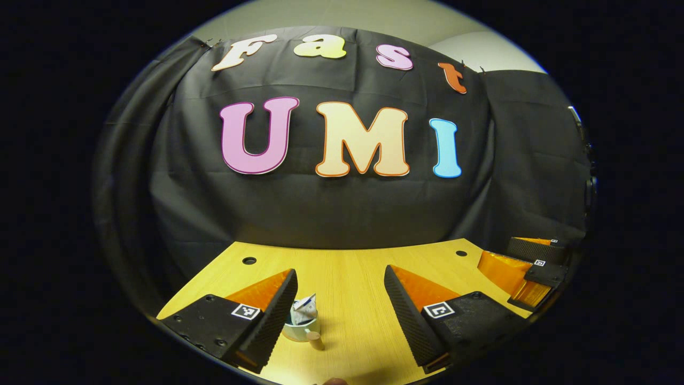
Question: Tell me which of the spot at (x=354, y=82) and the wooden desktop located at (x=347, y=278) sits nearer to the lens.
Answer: the wooden desktop located at (x=347, y=278)

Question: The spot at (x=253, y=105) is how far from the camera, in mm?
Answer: 474 millimeters

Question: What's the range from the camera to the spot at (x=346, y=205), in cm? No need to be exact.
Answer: 61 centimeters

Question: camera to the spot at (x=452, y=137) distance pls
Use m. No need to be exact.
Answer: 0.59 meters

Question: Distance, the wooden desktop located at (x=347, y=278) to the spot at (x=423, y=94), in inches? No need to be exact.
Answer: 34 inches

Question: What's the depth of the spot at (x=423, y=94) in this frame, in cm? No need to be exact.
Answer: 56 centimeters

